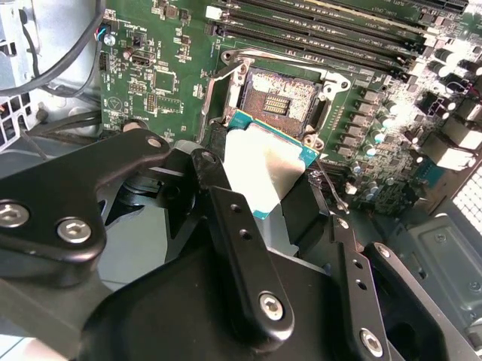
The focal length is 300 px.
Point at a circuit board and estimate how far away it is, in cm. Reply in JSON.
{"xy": [392, 49], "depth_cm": 21.6}
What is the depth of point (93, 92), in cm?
25.9
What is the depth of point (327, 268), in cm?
9.6
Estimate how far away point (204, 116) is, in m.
0.25
